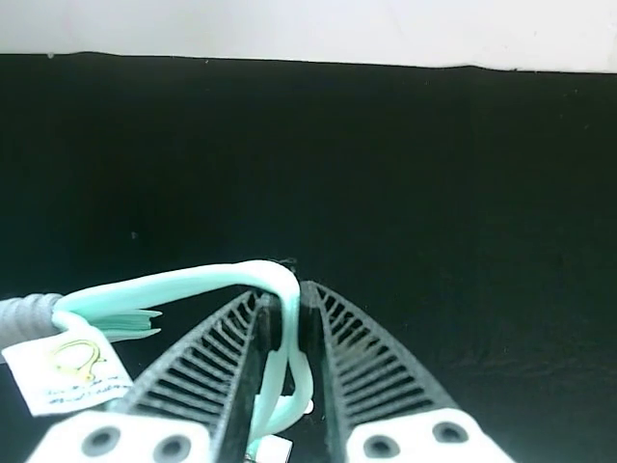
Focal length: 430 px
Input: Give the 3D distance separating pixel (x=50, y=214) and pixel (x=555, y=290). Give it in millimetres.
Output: They're about 468 mm apart.
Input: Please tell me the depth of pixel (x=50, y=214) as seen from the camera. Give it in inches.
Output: 16.7 in.
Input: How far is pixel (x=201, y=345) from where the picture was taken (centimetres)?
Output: The depth is 10.5 cm.
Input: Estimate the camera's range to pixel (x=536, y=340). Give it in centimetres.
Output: Looks like 35.0 cm.
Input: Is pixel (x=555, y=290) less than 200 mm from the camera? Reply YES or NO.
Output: NO
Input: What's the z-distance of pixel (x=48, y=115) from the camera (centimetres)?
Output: The camera is 48.1 cm from pixel (x=48, y=115).
